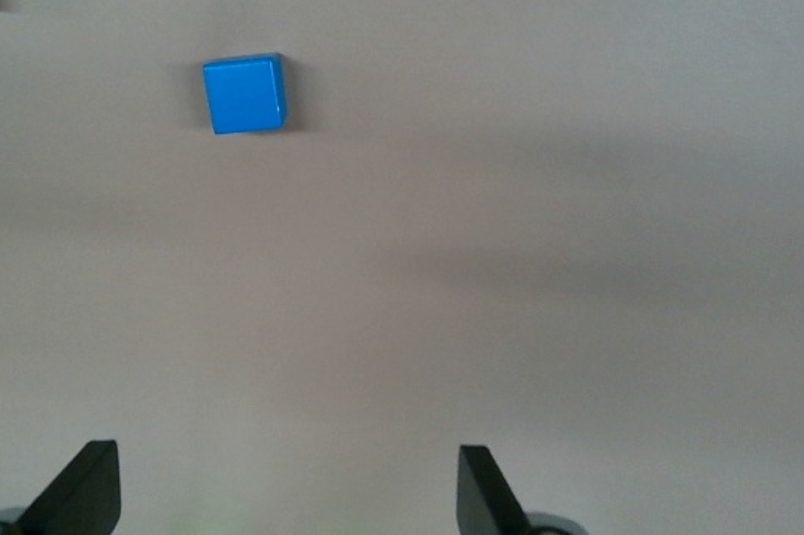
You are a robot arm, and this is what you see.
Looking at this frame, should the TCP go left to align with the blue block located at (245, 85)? Yes
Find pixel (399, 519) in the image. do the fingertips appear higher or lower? Higher
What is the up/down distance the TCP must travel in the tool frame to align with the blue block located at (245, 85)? 145 mm up
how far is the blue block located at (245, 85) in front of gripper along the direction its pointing ~258 mm
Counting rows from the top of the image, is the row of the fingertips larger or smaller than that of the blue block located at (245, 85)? Larger
